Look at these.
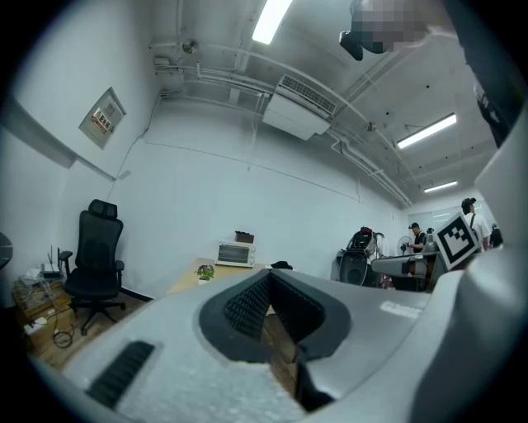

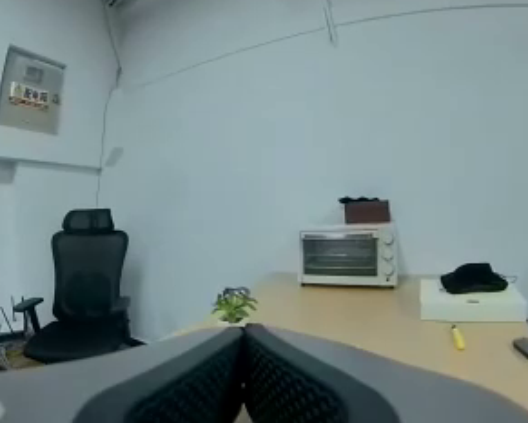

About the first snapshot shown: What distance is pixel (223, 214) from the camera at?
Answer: Approx. 1.52 meters.
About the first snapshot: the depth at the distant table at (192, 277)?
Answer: Approx. 0.75 meters.
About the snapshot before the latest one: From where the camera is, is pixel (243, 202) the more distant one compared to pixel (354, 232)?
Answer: No.
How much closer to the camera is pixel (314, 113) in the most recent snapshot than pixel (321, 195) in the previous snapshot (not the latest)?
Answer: 0.74 meters.
